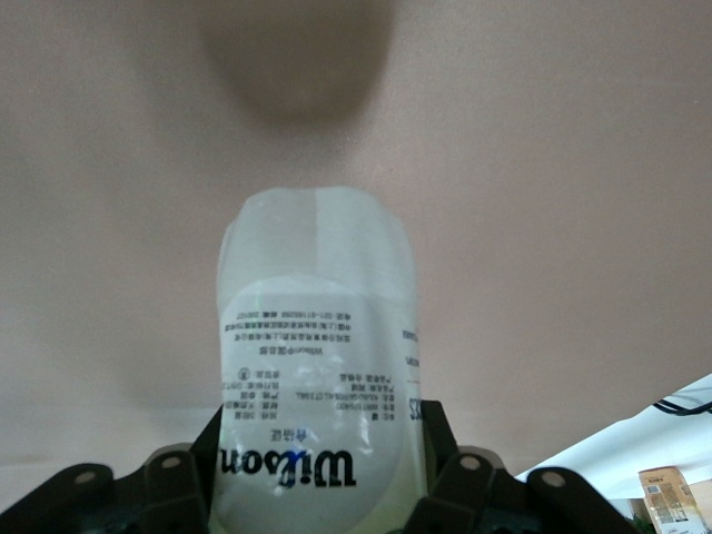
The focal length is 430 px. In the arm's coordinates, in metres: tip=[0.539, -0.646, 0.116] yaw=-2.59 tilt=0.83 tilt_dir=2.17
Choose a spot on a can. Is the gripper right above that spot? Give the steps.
Can: pixel (317, 367)
Spot straight below the gripper: (327, 200)
Gap right in the picture ~ -0.001 m
Gap up in the picture ~ 0.054 m, ignoring height (the point only appears below the landing spot because of the viewpoint)
Picture right, in the arm's axes = (cos(yaw), sin(yaw)) = (cos(-2.59), sin(-2.59)) = (-0.852, -0.524)
Picture up, in the arm's axes = (-sin(yaw), cos(yaw)) = (0.524, -0.852)
Move = gap right * picture right + gap up * picture up = -0.001 * (-0.852, -0.524) + 0.054 * (0.524, -0.852) = (0.029, -0.045) m
New position = tip + move = (0.539, -0.646) + (0.029, -0.045) = (0.568, -0.691) m
Length of the move = sqrt(0.029**2 + (-0.045)**2) = 0.054 m
Lined up (within 0.02 m)? 0.054 >= 0.02, so no
